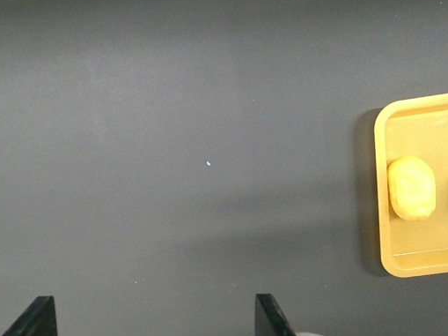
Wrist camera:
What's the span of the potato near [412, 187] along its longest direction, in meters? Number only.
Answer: 0.089
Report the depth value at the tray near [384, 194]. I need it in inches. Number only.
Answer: 19.4
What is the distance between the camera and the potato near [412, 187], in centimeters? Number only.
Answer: 46.4
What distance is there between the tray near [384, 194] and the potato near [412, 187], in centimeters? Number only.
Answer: 3.7
